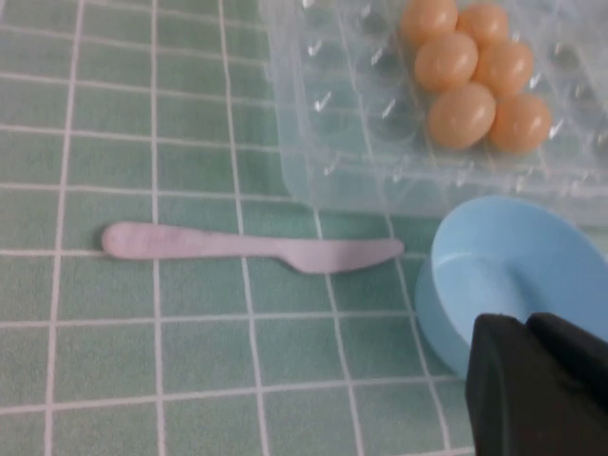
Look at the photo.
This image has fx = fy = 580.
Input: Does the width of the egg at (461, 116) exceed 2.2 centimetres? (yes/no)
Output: yes
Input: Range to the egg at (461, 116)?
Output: That's 38.5 centimetres.
